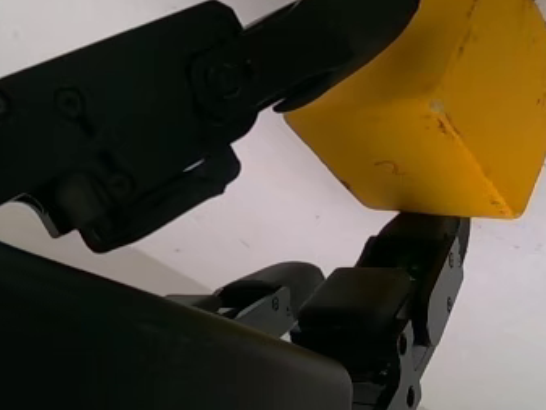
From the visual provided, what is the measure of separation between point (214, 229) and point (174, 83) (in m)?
0.38

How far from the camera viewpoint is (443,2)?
147 mm

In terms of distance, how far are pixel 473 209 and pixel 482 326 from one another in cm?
23.7

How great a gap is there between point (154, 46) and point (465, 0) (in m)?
0.09

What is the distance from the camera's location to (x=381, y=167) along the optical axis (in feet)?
0.51

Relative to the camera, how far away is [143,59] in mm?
85

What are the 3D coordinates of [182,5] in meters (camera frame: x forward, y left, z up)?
(0.234, 0.033, 0.073)

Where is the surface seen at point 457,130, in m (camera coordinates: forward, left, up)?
(0.135, -0.040, 0.016)

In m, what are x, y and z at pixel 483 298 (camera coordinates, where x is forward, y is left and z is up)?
(0.334, -0.112, -0.050)

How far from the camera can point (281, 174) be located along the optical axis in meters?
0.33

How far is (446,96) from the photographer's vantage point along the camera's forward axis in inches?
5.19

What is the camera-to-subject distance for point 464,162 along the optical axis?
14.2cm

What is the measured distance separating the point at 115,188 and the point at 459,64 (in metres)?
0.08

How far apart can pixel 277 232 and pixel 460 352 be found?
0.15 m

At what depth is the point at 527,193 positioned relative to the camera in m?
0.16

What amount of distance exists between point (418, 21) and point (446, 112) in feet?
0.09

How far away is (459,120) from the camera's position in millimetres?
135

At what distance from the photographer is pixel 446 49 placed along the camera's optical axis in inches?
5.32
